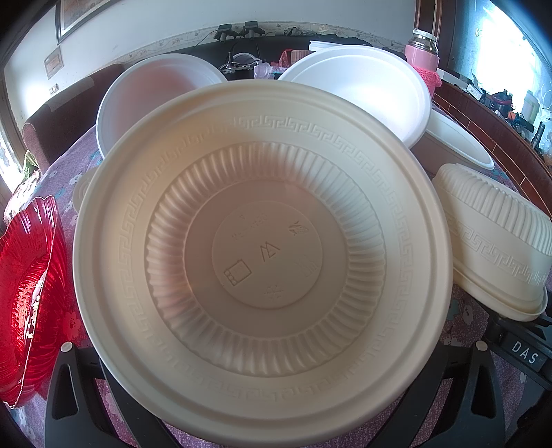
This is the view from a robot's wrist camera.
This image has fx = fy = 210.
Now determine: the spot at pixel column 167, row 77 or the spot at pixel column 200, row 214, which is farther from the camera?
the spot at pixel column 167, row 77

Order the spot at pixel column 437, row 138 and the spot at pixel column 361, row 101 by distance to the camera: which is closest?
the spot at pixel column 437, row 138

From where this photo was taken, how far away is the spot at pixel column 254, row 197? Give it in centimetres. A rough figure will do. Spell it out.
eleven centimetres

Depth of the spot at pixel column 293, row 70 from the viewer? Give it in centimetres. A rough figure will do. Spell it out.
eighteen centimetres

